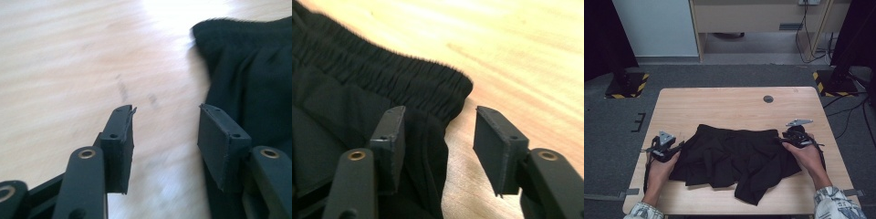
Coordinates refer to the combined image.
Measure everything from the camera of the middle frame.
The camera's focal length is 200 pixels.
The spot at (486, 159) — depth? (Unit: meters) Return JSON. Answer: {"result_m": 0.090}
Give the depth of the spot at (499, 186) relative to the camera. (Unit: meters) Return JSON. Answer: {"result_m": 0.078}
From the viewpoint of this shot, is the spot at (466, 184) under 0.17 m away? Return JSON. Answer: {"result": true}
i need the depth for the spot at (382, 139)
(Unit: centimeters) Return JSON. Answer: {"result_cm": 7.2}
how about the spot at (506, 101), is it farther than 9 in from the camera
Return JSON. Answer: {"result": false}
